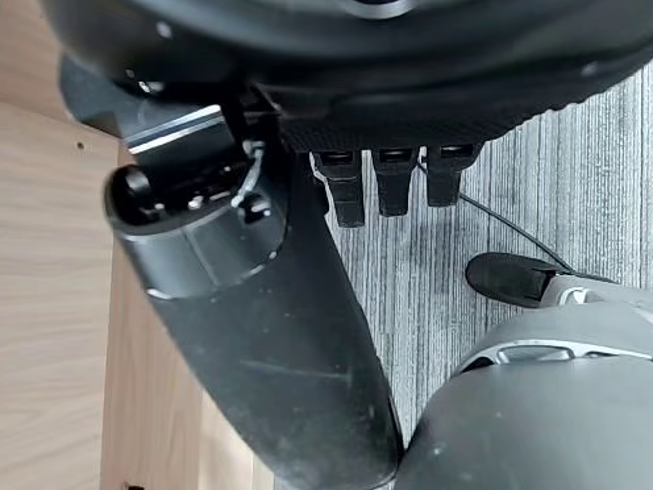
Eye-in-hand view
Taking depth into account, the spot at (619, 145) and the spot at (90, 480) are 37.7 inches apart.
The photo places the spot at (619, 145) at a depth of 19.9 inches.
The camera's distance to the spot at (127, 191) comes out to 2.8 inches.
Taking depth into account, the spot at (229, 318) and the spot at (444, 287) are 21.8 inches apart.
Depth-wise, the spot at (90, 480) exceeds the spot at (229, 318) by 24.0 inches.
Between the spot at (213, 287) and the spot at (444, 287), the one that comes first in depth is the spot at (213, 287).
